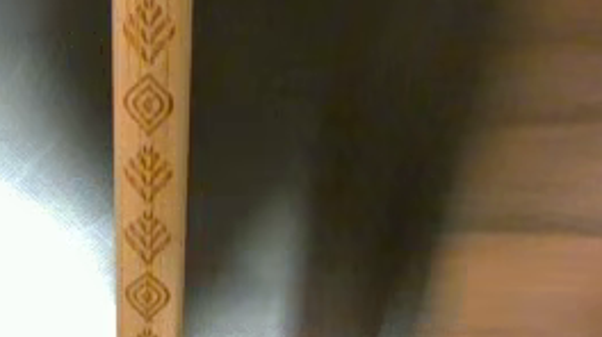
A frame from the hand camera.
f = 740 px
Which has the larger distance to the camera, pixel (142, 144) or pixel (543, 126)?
Pixel (543, 126).
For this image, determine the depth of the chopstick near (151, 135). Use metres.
~0.070 m.
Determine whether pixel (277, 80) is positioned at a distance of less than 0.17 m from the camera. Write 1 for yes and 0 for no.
1
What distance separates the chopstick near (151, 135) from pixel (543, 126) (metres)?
~0.062 m.
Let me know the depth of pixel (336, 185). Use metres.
~0.108 m.
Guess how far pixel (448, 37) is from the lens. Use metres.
~0.103 m.
